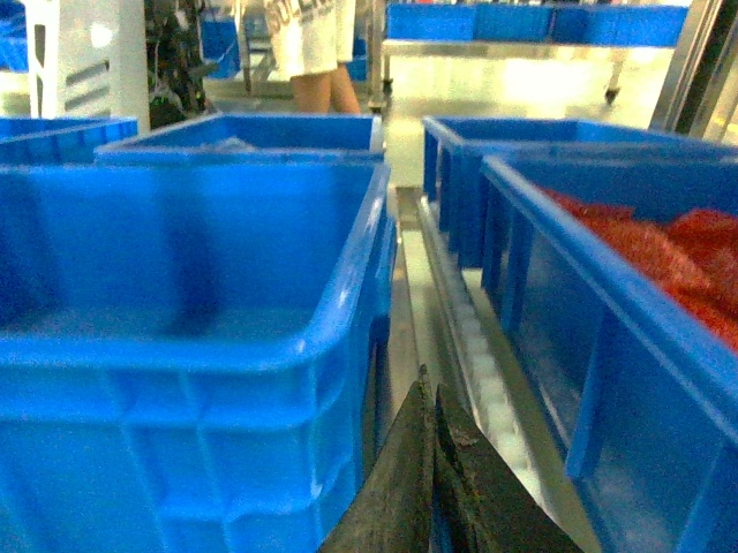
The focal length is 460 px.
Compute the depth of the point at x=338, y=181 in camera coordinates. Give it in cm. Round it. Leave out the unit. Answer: 46
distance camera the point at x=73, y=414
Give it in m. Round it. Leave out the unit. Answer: 0.16
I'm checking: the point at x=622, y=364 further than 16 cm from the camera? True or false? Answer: True.
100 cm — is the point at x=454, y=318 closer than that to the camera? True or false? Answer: True.
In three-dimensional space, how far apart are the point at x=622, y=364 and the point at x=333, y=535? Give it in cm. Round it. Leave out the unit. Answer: 23
